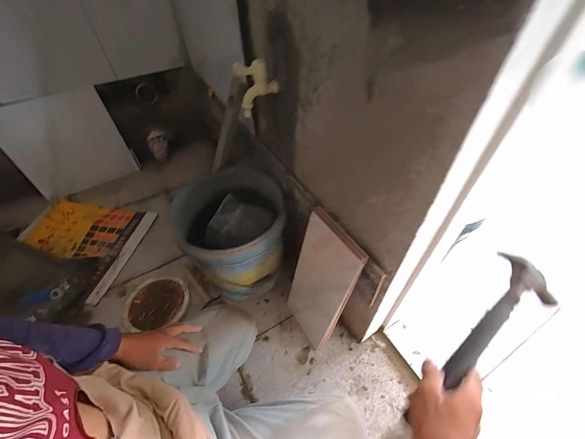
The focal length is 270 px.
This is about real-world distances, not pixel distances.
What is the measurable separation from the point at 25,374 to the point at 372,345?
744 mm

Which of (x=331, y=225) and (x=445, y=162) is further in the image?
(x=331, y=225)

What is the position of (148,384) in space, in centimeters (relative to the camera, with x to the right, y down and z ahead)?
(-24.1, 27.6, 45.4)

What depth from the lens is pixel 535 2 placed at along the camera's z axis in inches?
8.04

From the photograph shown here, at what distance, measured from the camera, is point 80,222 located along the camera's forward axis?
1.147m

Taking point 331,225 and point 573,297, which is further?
point 573,297

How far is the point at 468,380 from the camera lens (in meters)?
0.333

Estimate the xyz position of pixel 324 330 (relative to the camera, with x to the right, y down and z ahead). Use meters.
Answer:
(0.082, 0.282, 0.692)

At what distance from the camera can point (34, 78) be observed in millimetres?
1080

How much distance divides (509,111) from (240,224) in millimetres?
639

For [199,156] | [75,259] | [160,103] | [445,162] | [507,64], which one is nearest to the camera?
[507,64]

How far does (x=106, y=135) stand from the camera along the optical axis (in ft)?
4.174

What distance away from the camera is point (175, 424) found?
421 mm

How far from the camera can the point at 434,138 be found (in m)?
0.323

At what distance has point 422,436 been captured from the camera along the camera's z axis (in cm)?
28.7

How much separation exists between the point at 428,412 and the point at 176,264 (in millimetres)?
896

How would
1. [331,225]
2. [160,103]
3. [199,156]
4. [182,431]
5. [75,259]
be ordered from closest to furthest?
[182,431] → [331,225] → [75,259] → [160,103] → [199,156]

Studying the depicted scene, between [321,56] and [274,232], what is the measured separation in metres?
0.374

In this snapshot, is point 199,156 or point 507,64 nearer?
point 507,64

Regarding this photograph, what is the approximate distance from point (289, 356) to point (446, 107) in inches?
28.06

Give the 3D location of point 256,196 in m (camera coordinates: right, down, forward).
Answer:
(-0.108, -0.068, 0.819)

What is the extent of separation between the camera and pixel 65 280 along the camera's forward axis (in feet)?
2.898

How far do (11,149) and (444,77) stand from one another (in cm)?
157.8
